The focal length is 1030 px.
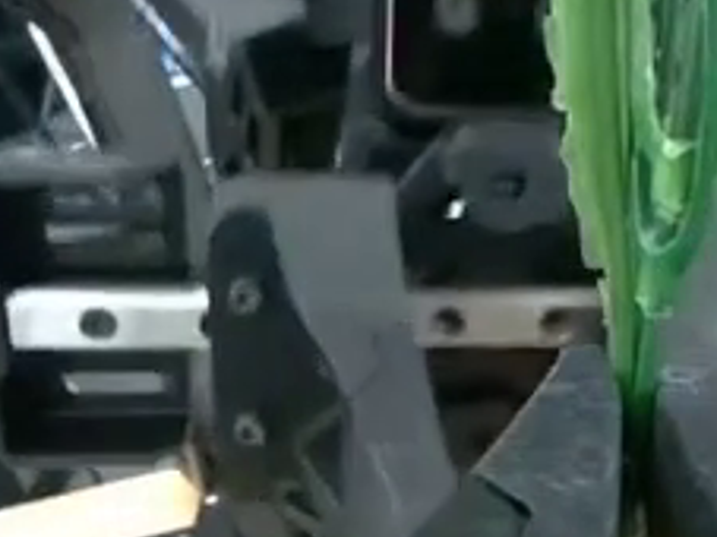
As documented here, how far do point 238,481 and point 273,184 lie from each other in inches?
1.90

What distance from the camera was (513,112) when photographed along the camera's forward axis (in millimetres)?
193

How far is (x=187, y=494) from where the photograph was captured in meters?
0.705

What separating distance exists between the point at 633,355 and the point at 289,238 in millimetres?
71

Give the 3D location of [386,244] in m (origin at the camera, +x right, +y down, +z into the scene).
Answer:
(0.005, -0.004, 0.158)

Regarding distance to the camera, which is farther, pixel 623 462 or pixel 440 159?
pixel 440 159

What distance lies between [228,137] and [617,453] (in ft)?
0.758

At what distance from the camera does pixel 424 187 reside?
0.188 m

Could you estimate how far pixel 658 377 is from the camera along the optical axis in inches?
3.77

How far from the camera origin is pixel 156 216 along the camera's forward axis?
7.51 inches

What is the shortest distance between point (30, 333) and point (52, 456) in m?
0.022

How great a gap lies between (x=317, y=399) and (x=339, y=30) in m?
0.129

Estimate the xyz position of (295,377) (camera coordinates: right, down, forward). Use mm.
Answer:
(-8, 15, 150)

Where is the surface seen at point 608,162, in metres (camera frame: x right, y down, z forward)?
(0.024, -0.010, 0.094)

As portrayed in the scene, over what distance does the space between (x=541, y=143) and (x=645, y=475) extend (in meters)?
0.108

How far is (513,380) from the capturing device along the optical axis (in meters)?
0.189

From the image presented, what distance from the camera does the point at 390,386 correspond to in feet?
0.451

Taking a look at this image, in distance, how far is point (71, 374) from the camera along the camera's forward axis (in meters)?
0.194

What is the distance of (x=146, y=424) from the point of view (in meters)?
0.197
